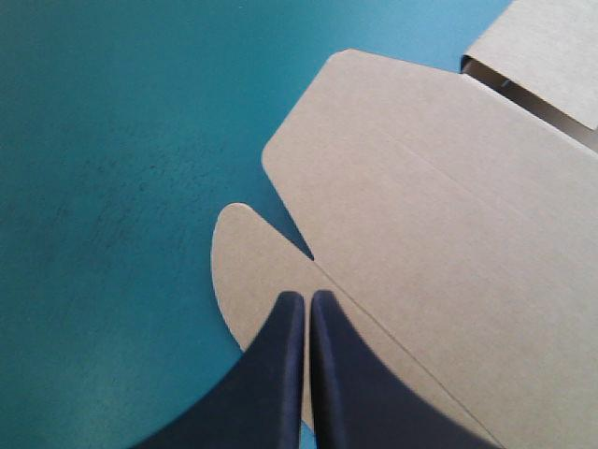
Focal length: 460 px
<question>Tell me which of point (x=482, y=42) and point (x=150, y=87) is more distant from the lens. Reply in plain English.</question>
<answer>That's point (x=150, y=87).</answer>
<question>Tell me which of point (x=84, y=65) and point (x=216, y=224) is more distant from the lens. Reply in plain English.</question>
<answer>That's point (x=84, y=65).</answer>
<question>Tell me which of point (x=106, y=434) and point (x=113, y=204) is more distant from the lens. Reply in plain English.</question>
<answer>That's point (x=113, y=204).</answer>
<question>Determine whether point (x=126, y=354) is located at a distance greater than 200 mm from the camera.</question>
<answer>yep</answer>
<question>how far point (x=84, y=65) from point (x=126, y=354)
(in millimeters) A rough figure will do. Reply in plain English.</question>
<answer>I get 357 mm.</answer>
<question>Roughly how far is point (x=106, y=434) from point (x=113, y=204) in the actual scene? (in millimeters) A rough figure will do. Reply in plain English.</question>
<answer>~215 mm</answer>
